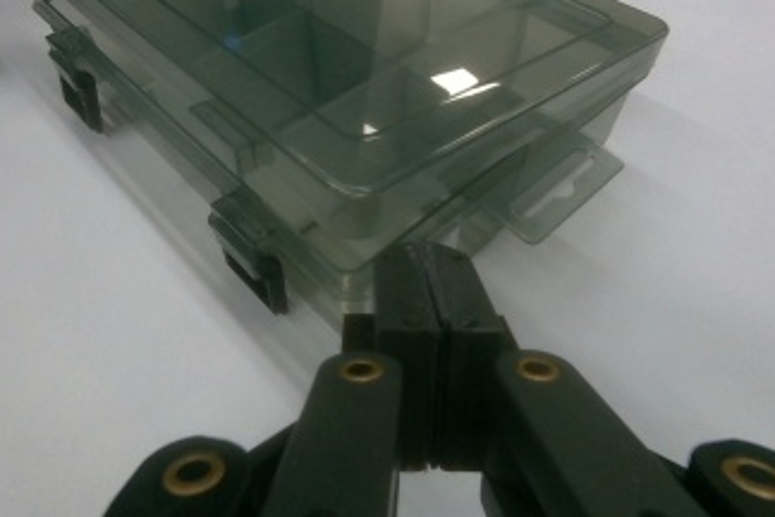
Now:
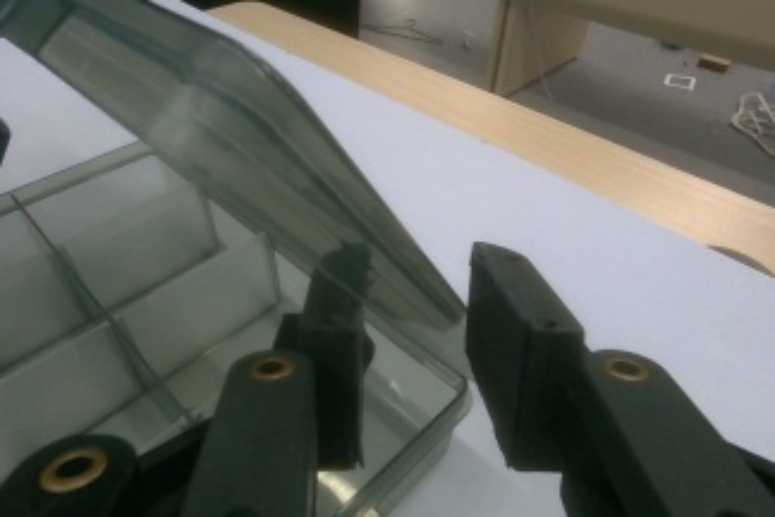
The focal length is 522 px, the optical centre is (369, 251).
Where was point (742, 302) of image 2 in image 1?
out of view
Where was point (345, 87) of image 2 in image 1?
out of view
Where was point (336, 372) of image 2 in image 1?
on the gripper
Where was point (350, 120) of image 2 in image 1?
out of view
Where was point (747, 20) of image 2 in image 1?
out of view
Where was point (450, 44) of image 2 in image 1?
out of view
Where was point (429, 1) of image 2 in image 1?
out of view
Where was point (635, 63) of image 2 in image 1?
out of view
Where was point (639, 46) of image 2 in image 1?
out of view
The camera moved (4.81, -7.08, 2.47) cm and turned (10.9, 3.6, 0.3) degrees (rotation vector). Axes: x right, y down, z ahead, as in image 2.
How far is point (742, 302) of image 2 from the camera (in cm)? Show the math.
Same point in image 1: out of view, so can't triangulate
Depth ≈ 23.0 cm
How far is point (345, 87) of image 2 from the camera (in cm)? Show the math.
Same point in image 1: out of view, so can't triangulate
Depth ≈ 38.1 cm
